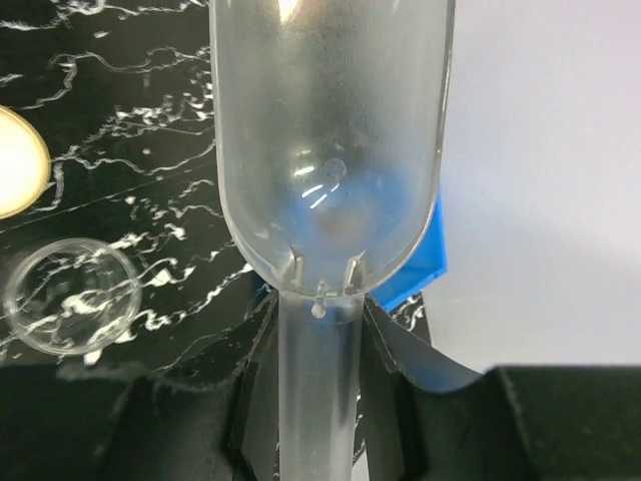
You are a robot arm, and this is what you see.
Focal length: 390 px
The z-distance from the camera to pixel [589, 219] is 52.6 cm.
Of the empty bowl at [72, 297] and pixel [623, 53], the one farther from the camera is pixel [623, 53].
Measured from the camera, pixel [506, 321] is 67.4 cm away.
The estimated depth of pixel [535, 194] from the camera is 55.8 cm.
